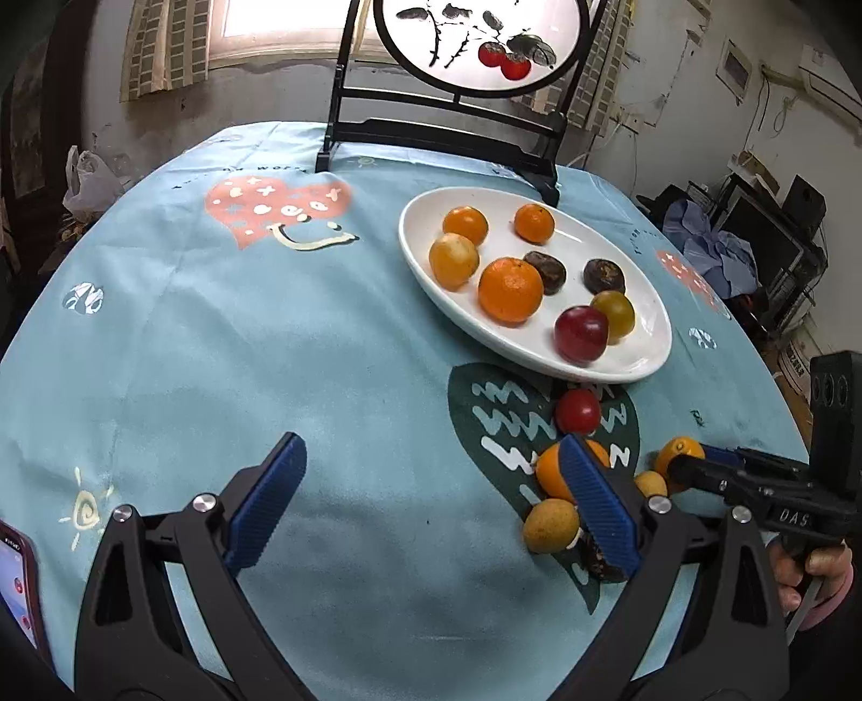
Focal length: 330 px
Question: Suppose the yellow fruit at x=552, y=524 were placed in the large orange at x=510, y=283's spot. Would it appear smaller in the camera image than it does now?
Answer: Yes.

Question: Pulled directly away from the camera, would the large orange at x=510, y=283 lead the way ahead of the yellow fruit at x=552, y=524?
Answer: Yes.

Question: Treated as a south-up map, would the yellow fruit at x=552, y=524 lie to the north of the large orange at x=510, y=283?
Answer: Yes.

